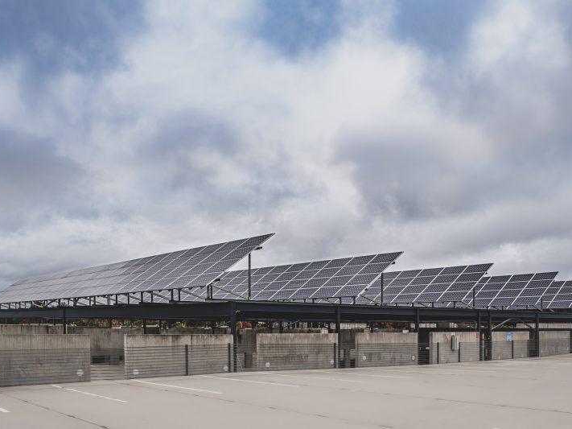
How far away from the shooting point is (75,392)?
24.1 metres

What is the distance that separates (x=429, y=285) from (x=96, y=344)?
30.6m

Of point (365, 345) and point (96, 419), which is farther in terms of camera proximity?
point (365, 345)

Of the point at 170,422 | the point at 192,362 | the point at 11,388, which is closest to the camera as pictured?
the point at 170,422

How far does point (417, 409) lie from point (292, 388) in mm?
7191

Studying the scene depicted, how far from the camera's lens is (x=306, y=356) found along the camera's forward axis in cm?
3611

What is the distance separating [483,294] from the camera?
7020cm

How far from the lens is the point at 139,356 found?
3033 cm

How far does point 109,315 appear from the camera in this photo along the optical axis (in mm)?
45093

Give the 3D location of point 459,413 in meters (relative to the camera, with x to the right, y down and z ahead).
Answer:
(4.96, 5.67, 18.07)

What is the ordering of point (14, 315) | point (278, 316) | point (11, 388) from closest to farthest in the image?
point (11, 388), point (278, 316), point (14, 315)

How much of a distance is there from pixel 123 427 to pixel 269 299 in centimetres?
3412

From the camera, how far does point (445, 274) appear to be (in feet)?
201

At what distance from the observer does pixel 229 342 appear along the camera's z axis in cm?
3381

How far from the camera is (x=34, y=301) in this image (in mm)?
62081

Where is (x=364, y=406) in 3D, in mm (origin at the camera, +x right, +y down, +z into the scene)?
(2373, 5847, 19305)

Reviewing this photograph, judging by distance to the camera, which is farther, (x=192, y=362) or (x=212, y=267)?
(x=212, y=267)

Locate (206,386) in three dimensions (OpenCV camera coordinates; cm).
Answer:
(-324, 701, 2596)

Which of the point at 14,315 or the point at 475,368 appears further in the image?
the point at 14,315

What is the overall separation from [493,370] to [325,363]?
962cm

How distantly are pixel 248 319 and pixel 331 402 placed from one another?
31063mm

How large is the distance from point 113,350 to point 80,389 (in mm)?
21415

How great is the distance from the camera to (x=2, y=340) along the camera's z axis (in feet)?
88.5
